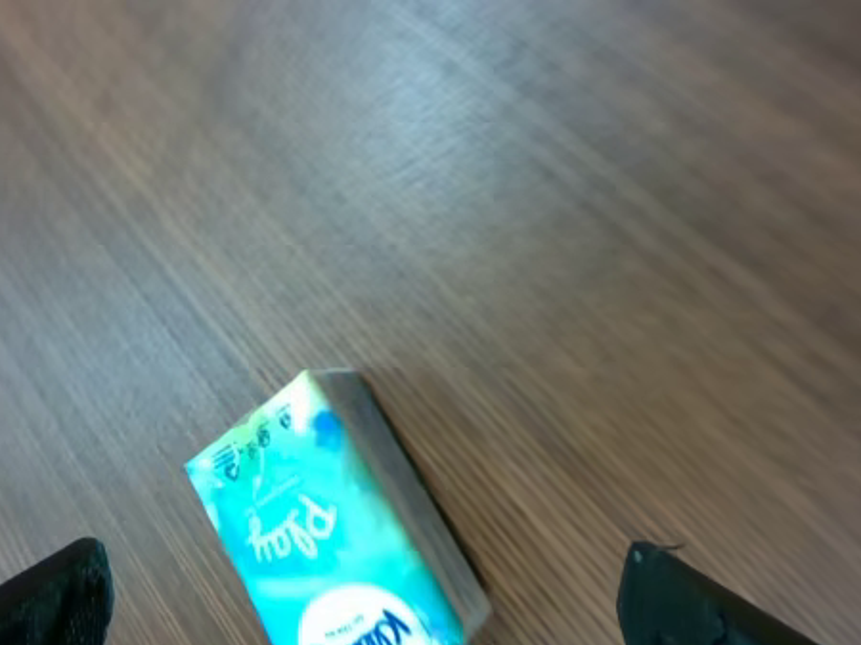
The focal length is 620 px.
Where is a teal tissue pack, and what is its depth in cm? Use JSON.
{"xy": [368, 600], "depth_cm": 14.3}
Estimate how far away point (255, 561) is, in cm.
15.7
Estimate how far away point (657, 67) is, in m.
0.142
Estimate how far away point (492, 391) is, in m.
0.158
